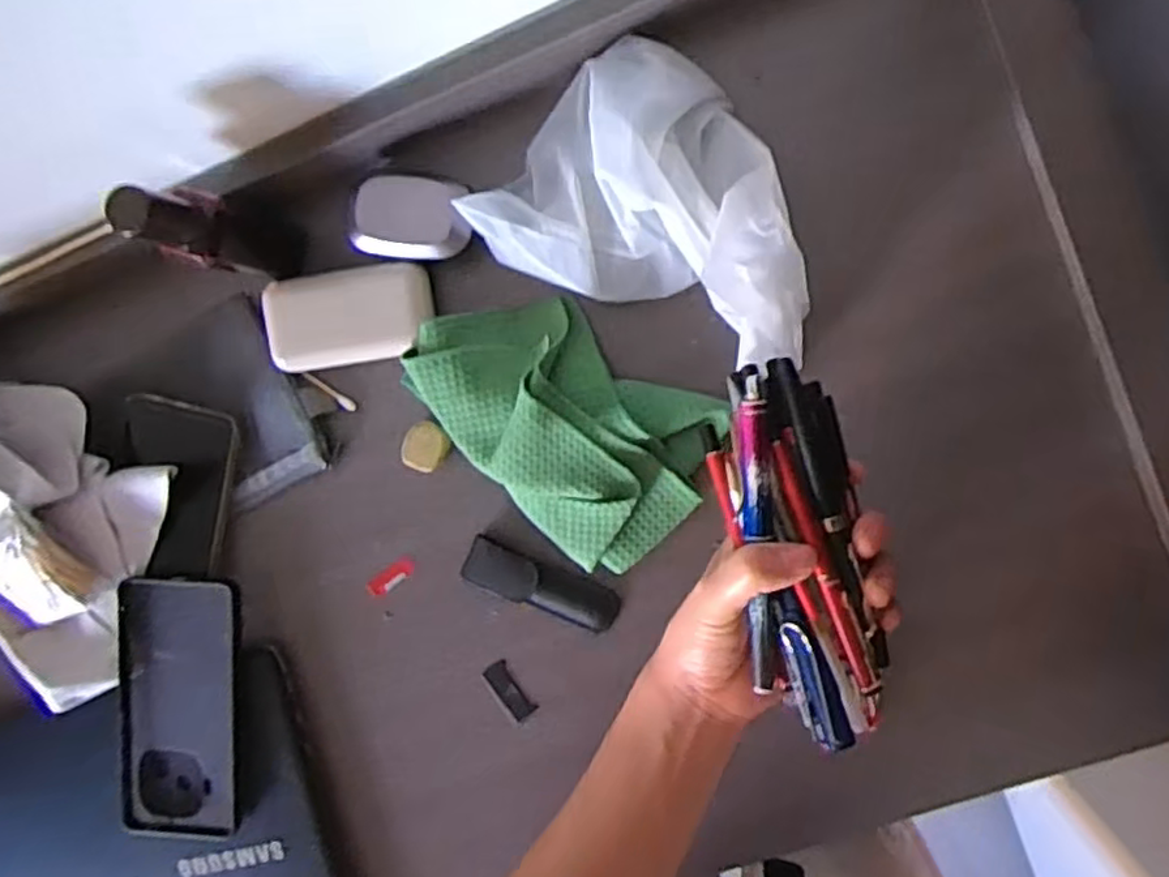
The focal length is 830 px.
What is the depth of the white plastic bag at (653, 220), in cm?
44.8
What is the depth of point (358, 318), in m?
0.493
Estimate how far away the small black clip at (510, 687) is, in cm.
52.8
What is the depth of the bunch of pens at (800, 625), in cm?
39.5
